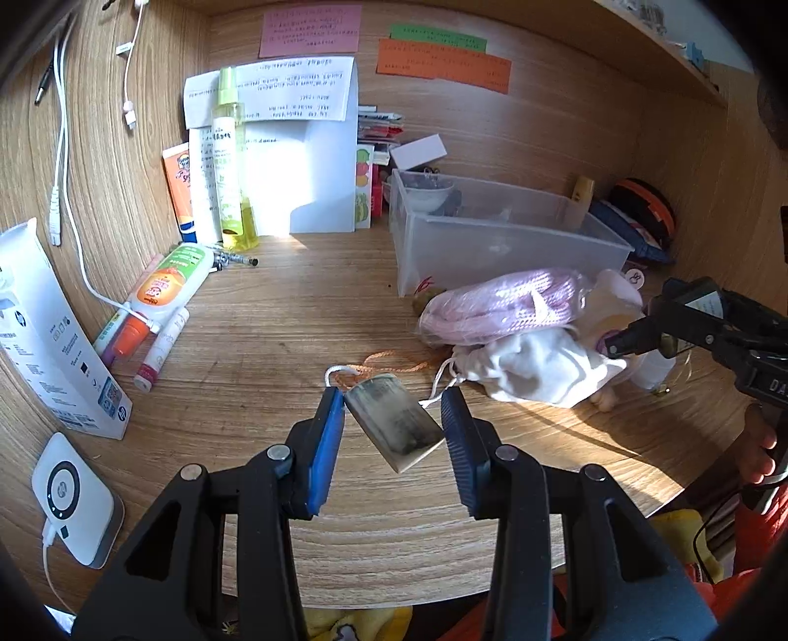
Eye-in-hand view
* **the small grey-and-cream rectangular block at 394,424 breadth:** 24 mm
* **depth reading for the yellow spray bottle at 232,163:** 255 mm
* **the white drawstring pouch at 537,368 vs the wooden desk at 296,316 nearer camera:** the white drawstring pouch
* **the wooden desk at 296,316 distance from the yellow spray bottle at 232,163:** 185 mm
